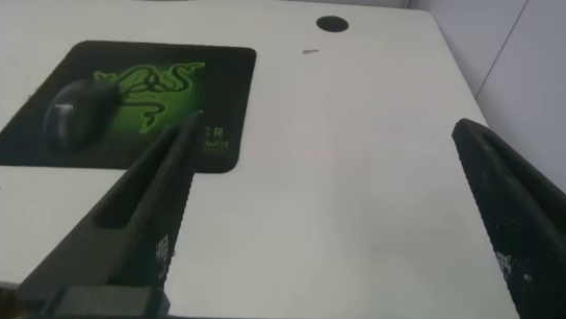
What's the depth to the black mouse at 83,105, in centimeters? Roughly 38.4 centimeters.
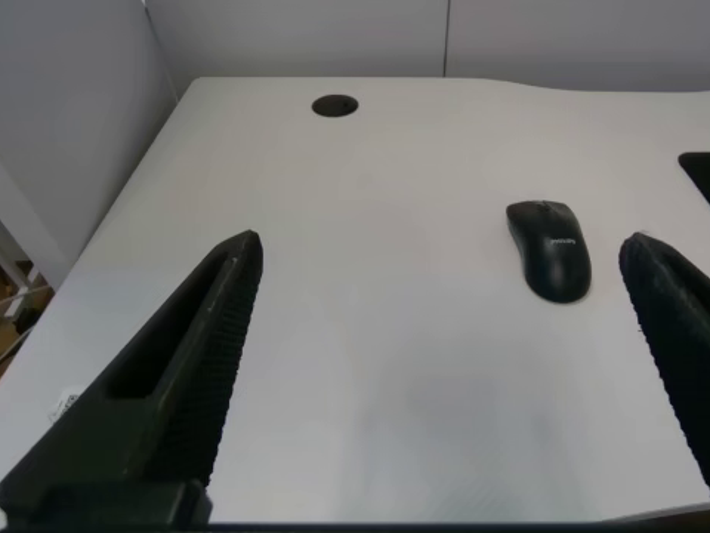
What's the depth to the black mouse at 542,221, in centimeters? Roughly 40.4 centimeters.
